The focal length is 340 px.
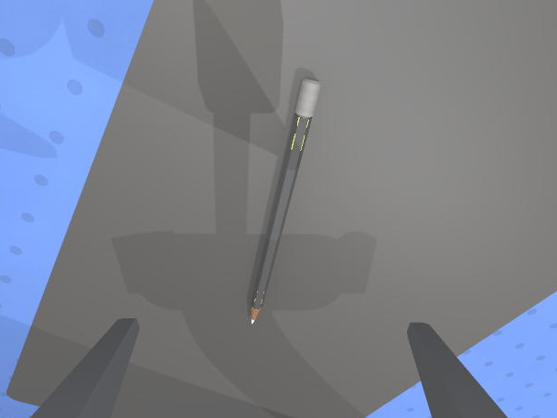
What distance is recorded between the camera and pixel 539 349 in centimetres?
24.1

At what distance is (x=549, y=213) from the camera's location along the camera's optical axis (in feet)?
0.578

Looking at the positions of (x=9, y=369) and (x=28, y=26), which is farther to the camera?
(x=9, y=369)

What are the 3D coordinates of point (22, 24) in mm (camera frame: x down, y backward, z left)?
(-68, -123, 94)

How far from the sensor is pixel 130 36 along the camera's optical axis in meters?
0.126

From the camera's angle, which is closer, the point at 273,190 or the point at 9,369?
the point at 273,190

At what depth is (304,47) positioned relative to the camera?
0.426 feet

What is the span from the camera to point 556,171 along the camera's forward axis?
0.163 metres

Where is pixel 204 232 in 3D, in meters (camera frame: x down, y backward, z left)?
(0.013, -0.176, 0.039)

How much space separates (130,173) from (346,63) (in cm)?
10.7

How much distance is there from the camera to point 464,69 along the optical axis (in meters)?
0.136

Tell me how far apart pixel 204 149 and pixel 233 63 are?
1.54 inches

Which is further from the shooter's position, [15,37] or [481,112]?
[481,112]

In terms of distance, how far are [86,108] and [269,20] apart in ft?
0.273

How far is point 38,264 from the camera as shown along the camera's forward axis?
0.185 m

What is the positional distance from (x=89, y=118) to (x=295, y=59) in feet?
0.296

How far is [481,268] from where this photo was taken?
196mm
